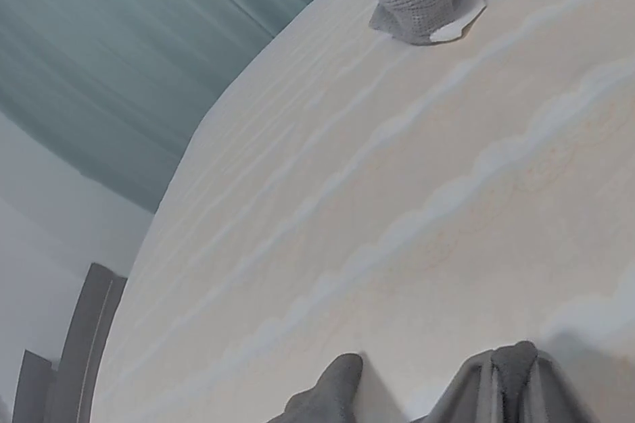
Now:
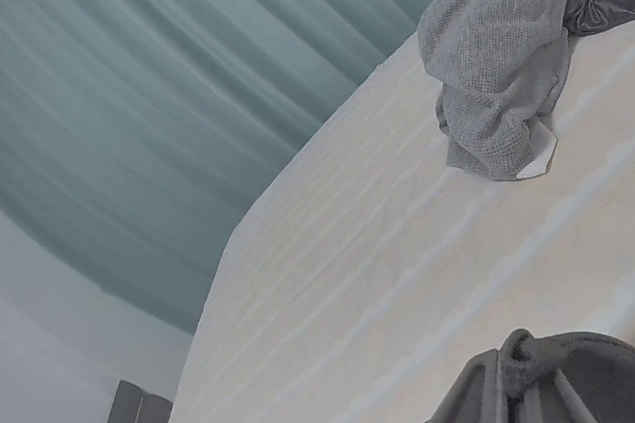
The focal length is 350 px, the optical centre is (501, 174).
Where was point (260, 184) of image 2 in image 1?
[241, 69]
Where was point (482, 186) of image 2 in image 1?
[400, 50]
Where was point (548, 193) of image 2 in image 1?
[455, 56]
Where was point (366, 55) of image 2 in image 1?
out of view
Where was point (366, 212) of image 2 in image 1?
[304, 83]
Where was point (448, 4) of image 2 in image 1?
out of view
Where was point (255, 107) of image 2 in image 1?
out of view
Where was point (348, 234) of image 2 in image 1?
[284, 104]
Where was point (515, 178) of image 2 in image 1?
[429, 40]
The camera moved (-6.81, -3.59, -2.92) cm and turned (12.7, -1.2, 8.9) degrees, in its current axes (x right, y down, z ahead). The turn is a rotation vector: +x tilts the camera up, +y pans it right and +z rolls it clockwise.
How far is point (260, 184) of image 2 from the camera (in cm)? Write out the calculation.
Same point in image 1: (241, 69)
Lens distortion: too large to triangulate
Depth ≈ 144.8 cm
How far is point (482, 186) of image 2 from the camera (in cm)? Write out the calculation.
Same point in image 1: (400, 50)
Lens distortion: too large to triangulate
Depth ≈ 31.6 cm
